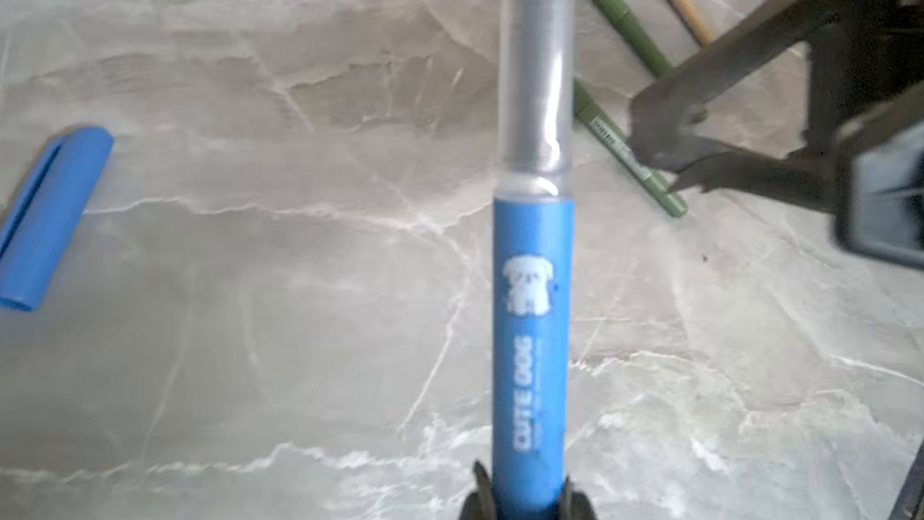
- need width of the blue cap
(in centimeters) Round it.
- 2 cm
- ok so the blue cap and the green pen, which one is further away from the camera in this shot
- the green pen
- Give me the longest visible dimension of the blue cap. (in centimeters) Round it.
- 6 cm
